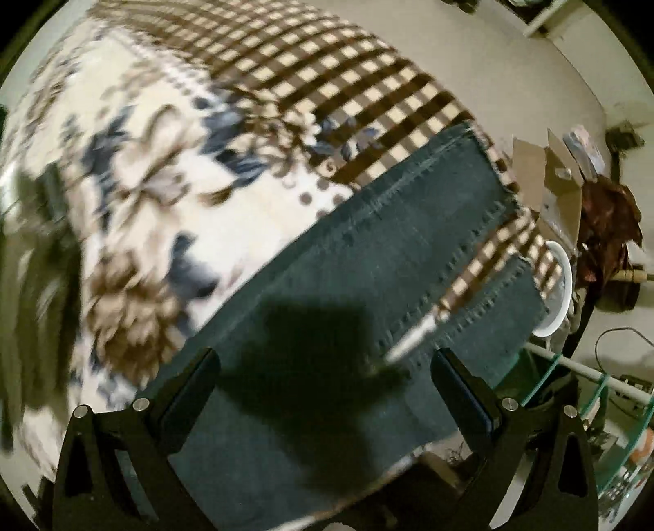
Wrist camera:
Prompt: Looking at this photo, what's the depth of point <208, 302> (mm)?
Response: 230

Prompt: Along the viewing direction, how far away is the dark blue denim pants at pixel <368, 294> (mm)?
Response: 248

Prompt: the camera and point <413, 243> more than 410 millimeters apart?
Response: No.

